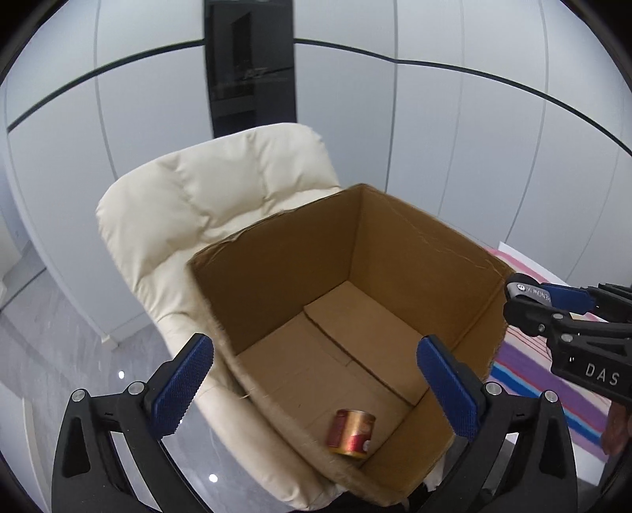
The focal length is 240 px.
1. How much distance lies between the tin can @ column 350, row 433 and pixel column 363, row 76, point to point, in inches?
54.9
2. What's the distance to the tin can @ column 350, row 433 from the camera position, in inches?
9.6
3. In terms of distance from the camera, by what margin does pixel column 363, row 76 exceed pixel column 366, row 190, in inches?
22.9
